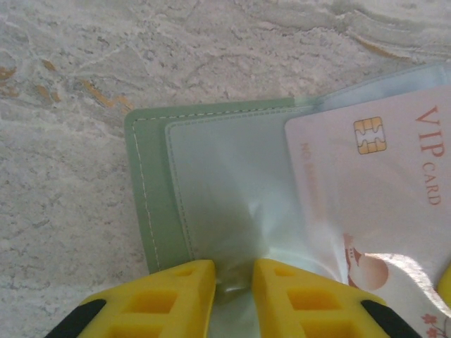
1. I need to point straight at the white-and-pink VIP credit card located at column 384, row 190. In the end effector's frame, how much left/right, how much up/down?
Right: 5.2 cm / up: 2.4 cm.
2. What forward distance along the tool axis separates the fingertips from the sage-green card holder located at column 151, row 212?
0.9 cm.
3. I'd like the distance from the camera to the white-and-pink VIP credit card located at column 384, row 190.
9.4 cm.
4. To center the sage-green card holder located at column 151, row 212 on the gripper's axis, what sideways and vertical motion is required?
Left: 2.7 cm / up: 1.8 cm.
